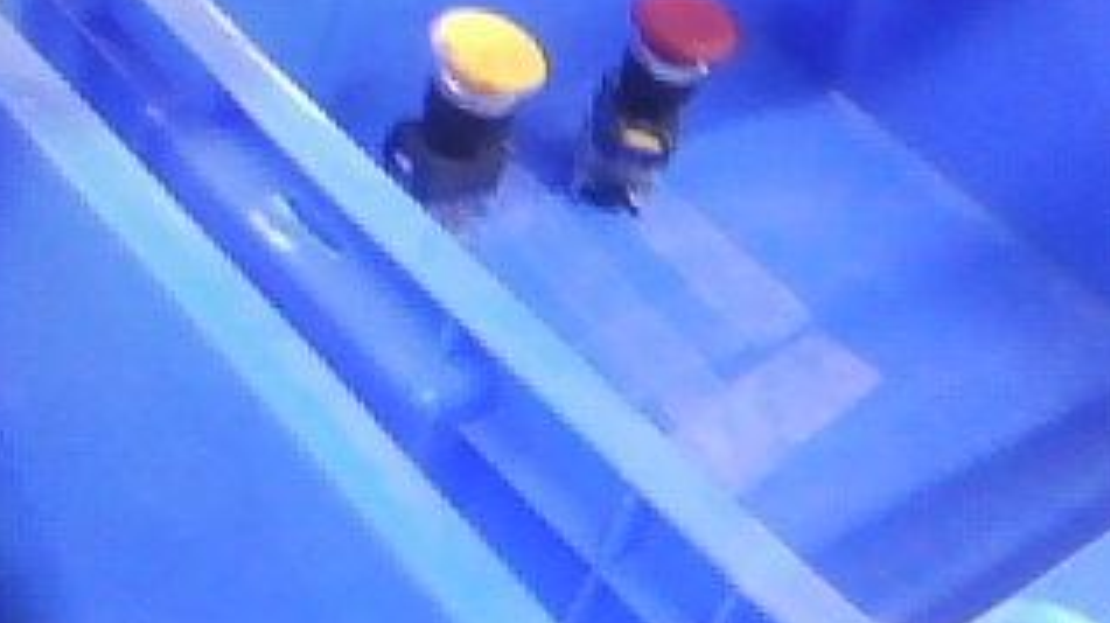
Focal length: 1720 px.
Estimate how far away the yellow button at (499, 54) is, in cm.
58.4
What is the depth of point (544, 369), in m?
0.32
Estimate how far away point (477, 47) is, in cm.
55.8
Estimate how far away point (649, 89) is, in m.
0.61
